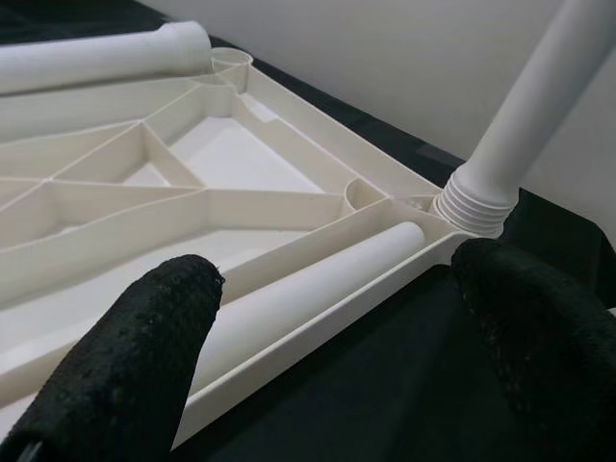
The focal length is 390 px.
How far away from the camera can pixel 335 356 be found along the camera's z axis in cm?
22.8

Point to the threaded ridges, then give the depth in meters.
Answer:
(474,207), 0.290 meters

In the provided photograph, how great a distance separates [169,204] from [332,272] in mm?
115

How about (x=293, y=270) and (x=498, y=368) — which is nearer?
(x=498, y=368)

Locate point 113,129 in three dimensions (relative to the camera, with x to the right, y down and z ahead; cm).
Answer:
(-16.1, -8.4, 31.6)

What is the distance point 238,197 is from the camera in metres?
0.277

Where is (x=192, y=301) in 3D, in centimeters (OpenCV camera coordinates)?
(-2.4, 1.4, 8.0)

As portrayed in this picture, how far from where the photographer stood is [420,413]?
0.695 feet

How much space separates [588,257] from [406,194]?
0.627 ft

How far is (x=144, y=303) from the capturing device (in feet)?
0.230

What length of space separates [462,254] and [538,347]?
0.111 feet

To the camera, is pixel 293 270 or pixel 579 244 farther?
pixel 579 244

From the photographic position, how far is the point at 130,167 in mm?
319

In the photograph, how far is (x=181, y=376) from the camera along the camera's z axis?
0.237 feet

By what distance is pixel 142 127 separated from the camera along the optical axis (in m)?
0.328

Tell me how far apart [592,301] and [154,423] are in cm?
7.5

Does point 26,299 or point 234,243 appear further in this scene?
point 234,243

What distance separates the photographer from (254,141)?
394 mm
